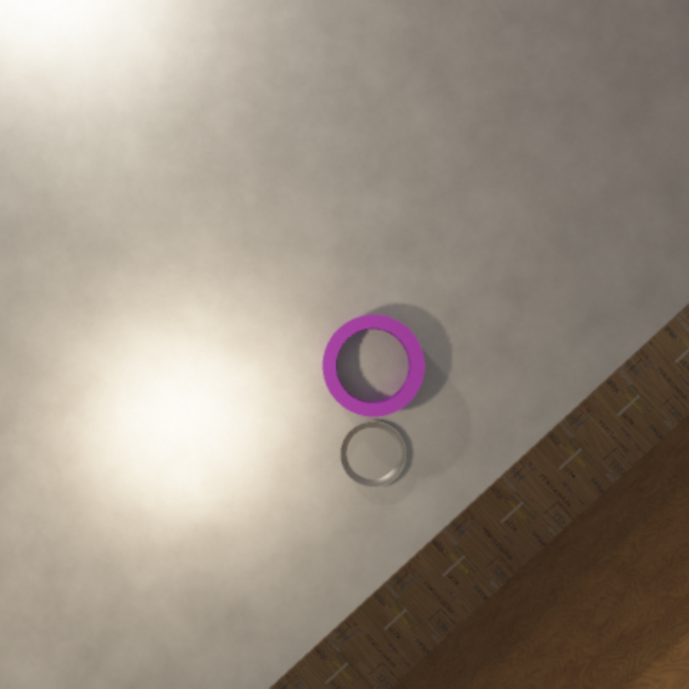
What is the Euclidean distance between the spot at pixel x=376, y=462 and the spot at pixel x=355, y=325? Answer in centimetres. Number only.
15.2
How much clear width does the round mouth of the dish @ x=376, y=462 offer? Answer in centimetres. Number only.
6.7
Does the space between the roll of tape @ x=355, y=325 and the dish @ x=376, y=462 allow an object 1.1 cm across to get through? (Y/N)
N
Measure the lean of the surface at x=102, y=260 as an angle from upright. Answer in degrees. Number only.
90
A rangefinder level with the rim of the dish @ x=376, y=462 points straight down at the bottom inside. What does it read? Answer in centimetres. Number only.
1.0
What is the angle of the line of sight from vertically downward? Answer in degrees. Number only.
1
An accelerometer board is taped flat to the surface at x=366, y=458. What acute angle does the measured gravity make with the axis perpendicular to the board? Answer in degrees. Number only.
0
